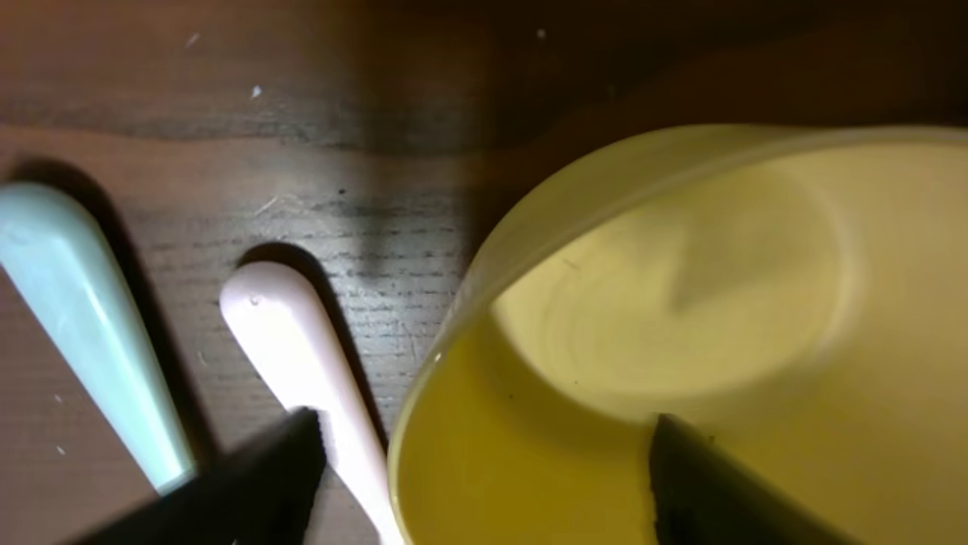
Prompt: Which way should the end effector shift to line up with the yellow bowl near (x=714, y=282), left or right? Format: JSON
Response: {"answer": "right"}

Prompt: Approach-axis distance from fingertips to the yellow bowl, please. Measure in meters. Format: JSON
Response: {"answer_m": 0.032}

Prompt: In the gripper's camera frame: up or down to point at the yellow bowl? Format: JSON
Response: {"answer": "up"}

